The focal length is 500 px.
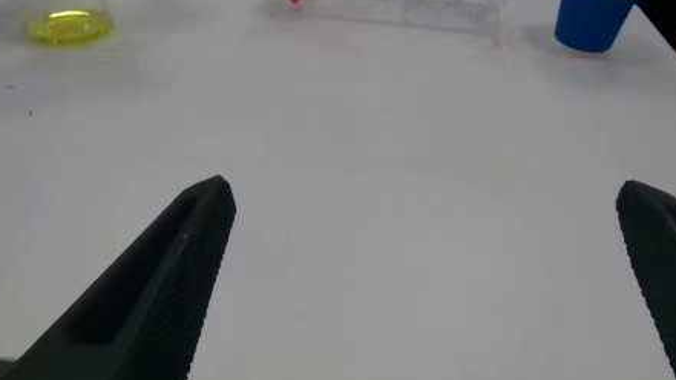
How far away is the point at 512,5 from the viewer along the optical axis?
583mm

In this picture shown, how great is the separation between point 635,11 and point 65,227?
63.8 centimetres

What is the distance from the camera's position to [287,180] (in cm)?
33.9

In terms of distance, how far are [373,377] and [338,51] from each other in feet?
1.08

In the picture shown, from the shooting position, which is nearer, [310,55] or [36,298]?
[36,298]

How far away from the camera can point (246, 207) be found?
1.048 feet

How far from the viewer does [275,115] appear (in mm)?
396

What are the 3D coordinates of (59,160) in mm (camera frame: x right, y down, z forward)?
(-183, -19, 348)

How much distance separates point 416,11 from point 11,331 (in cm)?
44.0

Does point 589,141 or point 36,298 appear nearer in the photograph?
point 36,298

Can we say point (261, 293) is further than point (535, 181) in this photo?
No

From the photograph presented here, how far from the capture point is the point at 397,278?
0.913ft

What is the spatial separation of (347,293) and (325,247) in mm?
36

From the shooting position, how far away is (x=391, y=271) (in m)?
0.28

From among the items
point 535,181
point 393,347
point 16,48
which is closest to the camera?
point 393,347

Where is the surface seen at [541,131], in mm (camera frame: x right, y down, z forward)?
(166, -48, 392)

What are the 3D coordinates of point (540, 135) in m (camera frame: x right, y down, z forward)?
(0.162, -0.044, 0.387)

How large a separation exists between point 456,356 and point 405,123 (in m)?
0.20

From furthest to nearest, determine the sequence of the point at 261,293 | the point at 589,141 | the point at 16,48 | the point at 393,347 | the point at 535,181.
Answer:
1. the point at 16,48
2. the point at 589,141
3. the point at 535,181
4. the point at 261,293
5. the point at 393,347

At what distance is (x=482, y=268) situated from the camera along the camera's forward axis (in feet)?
0.93

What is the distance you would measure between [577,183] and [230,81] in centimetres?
28.7

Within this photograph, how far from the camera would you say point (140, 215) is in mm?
311

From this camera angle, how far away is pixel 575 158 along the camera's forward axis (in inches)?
14.38
